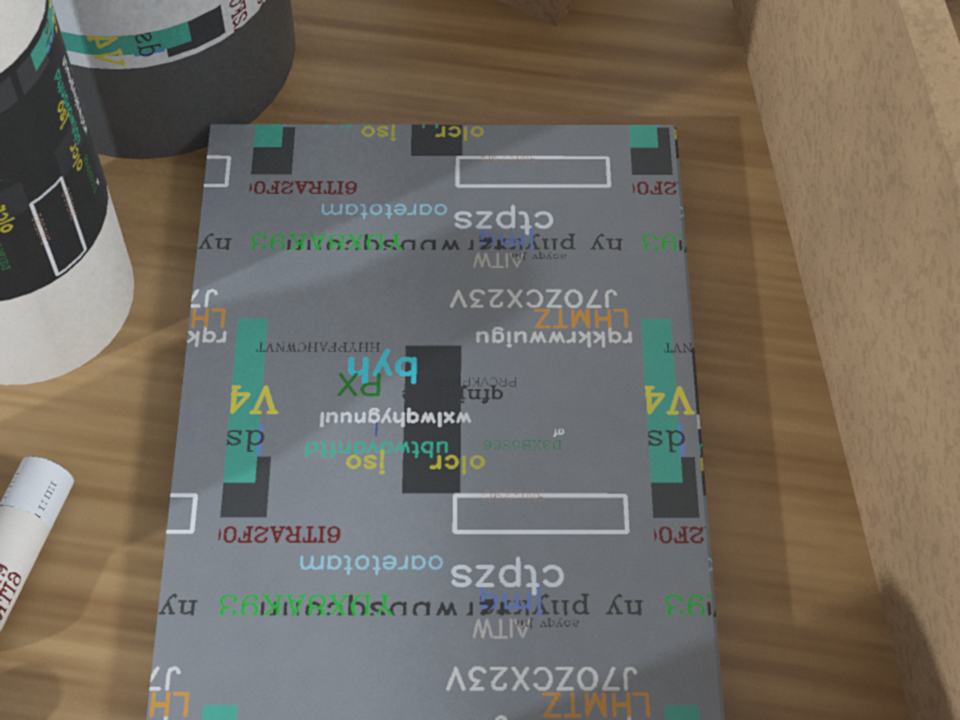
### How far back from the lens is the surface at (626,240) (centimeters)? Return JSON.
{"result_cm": 47.1}

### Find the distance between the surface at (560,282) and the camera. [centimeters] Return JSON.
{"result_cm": 46.3}

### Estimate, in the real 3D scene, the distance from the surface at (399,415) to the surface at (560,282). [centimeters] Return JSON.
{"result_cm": 6.1}

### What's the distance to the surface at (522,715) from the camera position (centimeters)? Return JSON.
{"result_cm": 39.7}

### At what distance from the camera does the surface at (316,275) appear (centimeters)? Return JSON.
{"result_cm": 46.4}

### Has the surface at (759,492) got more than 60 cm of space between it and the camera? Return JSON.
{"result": false}

